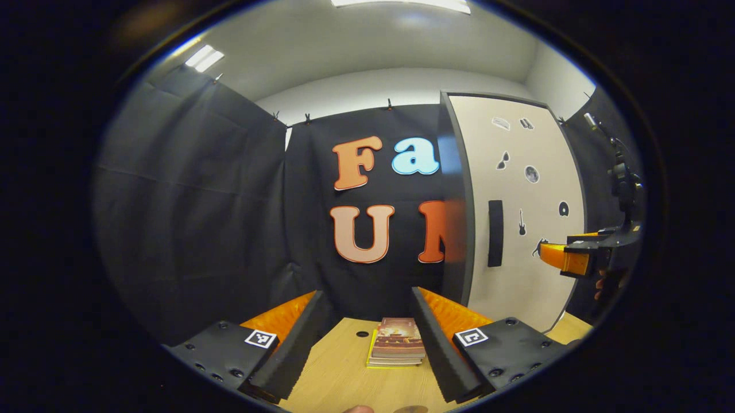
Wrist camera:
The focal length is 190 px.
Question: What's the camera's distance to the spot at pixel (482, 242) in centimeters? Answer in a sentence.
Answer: From the viewpoint of this photo, the spot at pixel (482, 242) is 31.8 cm away.

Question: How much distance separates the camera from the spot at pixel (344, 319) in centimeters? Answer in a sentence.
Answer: In camera coordinates, the spot at pixel (344, 319) has a depth of 81.4 cm.

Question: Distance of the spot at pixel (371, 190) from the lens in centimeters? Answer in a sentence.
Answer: Relative to the camera, the spot at pixel (371, 190) sits at a depth of 86.2 cm.

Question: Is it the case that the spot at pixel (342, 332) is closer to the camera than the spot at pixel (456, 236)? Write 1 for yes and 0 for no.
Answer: 0

